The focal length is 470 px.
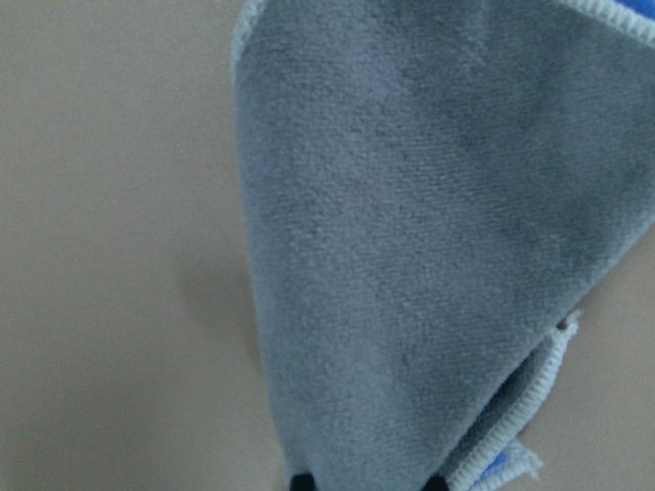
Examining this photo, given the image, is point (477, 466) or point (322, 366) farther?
point (477, 466)

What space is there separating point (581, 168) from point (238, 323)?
4.91 inches

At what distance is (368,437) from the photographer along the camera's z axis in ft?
0.464

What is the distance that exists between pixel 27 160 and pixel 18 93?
0.023 meters

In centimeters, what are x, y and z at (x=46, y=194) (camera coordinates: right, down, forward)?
(-10.0, -1.7, 16.7)

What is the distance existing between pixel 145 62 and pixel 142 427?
131 mm

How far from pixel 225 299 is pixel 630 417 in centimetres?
14.9

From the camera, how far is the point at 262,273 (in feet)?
0.479

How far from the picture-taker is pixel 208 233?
0.166 m

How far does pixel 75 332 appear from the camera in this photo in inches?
6.85

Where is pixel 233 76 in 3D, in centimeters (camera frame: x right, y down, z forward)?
(-2.9, -5.1, 14.4)

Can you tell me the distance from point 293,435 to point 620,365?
11.4cm

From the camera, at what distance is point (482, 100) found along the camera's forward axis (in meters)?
0.151

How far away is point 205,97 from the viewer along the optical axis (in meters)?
0.159

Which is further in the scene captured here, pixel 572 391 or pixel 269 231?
pixel 572 391

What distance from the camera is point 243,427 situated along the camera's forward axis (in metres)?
0.175

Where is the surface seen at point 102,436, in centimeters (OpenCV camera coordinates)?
(-8.6, 7.3, 17.9)

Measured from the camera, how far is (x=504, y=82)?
0.494 ft

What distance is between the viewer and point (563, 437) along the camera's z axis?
16.8 centimetres

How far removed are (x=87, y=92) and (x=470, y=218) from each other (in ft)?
0.443

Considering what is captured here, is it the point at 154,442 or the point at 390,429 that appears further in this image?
the point at 154,442
